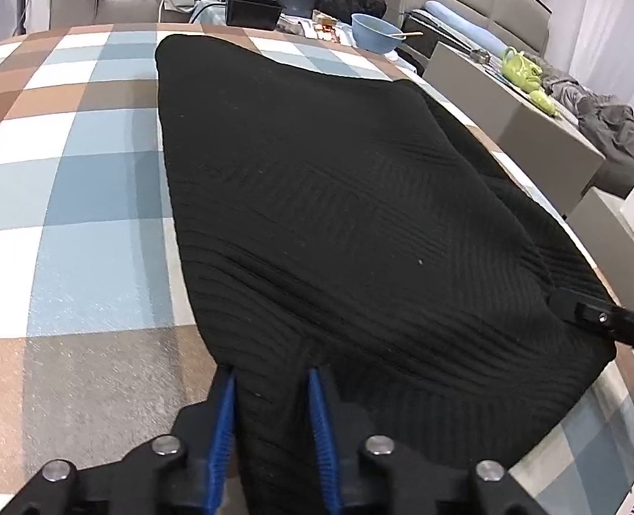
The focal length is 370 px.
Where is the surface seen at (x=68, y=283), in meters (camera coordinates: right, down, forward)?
(-0.111, 0.010, 0.137)

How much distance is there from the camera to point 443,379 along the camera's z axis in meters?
0.151

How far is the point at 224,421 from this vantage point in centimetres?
8.9

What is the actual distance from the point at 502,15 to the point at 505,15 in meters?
0.035

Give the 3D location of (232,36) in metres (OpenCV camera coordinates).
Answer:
(-0.114, -0.333, 0.467)

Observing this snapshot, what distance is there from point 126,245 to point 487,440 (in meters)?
0.194

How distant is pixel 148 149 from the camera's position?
0.716 feet

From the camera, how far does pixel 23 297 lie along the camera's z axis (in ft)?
0.406

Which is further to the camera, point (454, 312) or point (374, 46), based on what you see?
point (374, 46)

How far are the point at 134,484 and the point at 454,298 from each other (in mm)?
164

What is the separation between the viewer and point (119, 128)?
226 millimetres

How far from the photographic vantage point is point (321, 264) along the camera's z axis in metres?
0.162

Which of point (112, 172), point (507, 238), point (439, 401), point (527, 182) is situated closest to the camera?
point (439, 401)

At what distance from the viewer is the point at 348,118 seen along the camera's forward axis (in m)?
0.279

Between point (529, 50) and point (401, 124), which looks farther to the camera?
point (529, 50)

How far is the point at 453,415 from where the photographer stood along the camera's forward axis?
5.57 inches

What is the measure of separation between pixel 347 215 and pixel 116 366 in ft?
0.437

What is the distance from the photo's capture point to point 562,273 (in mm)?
245

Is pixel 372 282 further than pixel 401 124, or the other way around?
pixel 401 124

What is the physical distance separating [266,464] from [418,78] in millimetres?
682

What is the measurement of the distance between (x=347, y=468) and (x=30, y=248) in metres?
0.171

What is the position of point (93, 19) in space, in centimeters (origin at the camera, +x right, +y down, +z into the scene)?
(-82.1, -96.2, 100.6)

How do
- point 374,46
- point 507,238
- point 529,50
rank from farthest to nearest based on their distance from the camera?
1. point 529,50
2. point 374,46
3. point 507,238
